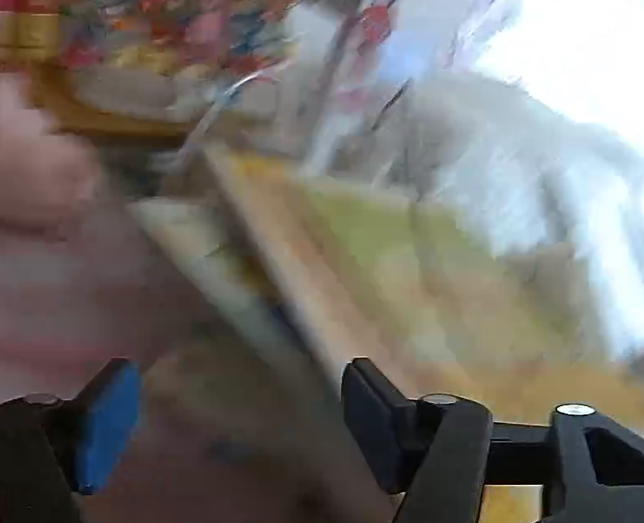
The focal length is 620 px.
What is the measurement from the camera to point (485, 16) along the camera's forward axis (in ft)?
3.12

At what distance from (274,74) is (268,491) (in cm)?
36.2

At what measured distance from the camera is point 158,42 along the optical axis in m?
0.42

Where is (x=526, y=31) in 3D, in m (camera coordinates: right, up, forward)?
(0.379, 0.402, 1.020)

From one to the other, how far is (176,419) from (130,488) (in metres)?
0.04

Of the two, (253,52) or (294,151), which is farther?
(253,52)

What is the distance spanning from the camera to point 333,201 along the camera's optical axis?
354 mm

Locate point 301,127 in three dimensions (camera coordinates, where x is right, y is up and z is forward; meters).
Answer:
(-0.014, 0.097, 0.441)

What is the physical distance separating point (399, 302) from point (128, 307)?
142 mm

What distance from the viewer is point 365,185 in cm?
39.8

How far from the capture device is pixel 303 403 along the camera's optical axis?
0.23 metres

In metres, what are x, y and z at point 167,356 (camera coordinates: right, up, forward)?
(-0.069, -0.044, 0.272)

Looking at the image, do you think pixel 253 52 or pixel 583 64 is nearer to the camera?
pixel 253 52

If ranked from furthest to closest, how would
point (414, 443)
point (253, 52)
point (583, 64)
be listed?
point (583, 64) → point (253, 52) → point (414, 443)

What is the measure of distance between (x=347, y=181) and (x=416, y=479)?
1.063ft

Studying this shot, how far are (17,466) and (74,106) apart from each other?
399mm

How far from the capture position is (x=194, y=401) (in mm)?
259

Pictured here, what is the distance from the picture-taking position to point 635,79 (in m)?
1.31

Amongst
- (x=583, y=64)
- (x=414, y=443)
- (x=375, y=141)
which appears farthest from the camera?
(x=583, y=64)

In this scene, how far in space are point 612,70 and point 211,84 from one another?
3.627ft

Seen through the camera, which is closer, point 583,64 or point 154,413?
point 154,413

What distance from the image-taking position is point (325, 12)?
47.3 centimetres

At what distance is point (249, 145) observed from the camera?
1.253ft
